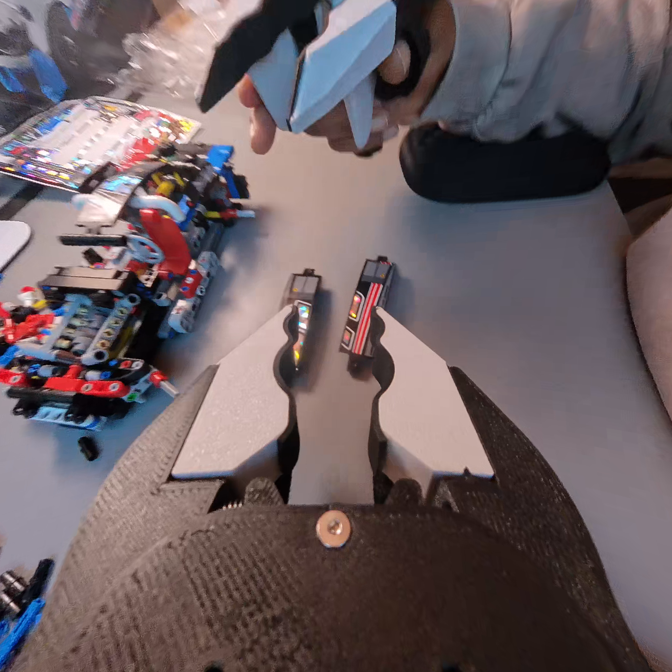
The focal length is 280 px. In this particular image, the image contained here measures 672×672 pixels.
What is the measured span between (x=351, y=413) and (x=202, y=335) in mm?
123

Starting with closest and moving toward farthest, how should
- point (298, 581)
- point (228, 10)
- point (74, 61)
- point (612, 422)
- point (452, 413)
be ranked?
point (298, 581) < point (452, 413) < point (228, 10) < point (612, 422) < point (74, 61)

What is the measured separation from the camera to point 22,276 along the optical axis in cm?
24.9

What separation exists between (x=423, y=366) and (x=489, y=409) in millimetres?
23

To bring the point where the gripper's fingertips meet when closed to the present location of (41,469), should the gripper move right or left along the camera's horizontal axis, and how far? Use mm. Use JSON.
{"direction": "left", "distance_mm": 174}

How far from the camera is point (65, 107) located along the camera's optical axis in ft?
1.183

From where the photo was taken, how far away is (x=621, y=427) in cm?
16.0

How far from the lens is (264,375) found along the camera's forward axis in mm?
90

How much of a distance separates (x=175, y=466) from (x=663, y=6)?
0.393 meters

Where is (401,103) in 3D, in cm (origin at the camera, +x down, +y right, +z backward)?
(-16.8, 4.7, -20.3)

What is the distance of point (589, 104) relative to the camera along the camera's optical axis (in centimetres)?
22.7

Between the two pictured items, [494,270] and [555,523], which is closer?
[555,523]

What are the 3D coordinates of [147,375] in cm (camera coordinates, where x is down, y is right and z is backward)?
(2.4, -11.5, -17.2)

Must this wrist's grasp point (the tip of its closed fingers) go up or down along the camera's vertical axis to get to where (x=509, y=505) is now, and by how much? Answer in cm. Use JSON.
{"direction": "down", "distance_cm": 4.9}

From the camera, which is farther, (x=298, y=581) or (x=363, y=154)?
(x=363, y=154)

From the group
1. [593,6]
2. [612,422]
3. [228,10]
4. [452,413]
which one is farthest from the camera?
[593,6]

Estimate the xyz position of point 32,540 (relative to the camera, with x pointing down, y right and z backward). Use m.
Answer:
(0.108, -0.161, -0.149)

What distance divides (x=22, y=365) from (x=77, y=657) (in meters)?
0.210

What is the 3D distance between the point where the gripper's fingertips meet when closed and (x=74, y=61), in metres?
0.558

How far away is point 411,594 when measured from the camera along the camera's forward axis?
1.69 inches

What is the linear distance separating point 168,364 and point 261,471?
0.165 metres

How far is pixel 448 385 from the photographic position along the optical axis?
0.284 ft

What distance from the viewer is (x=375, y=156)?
0.308 metres

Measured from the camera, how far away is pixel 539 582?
4.4cm

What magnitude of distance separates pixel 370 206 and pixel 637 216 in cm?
23.2

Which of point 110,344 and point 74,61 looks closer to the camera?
point 110,344

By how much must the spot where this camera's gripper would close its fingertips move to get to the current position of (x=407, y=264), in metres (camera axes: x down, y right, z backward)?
(-0.044, 0.058, -0.077)
